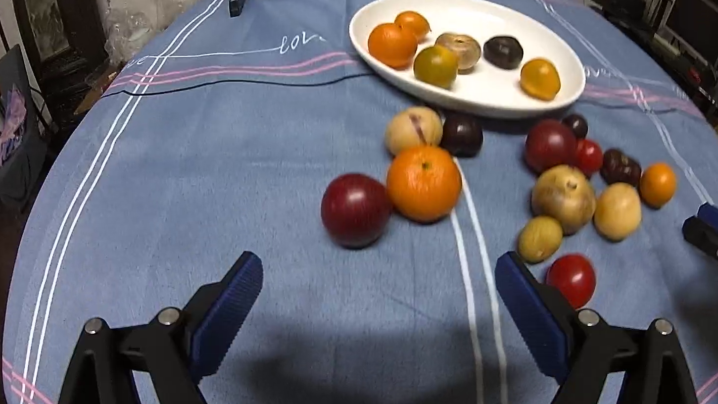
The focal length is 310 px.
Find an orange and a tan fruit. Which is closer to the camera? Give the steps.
Orange: pixel (422, 179), depth ≈ 16.6 cm
Tan fruit: pixel (417, 126), depth ≈ 19.2 cm
Comparison: 16.6 < 19.2
Answer: orange
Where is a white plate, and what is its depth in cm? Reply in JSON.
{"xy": [491, 92], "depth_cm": 26.4}
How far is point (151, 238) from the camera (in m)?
0.161
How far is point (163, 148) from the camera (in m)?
0.213
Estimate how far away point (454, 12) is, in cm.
36.2
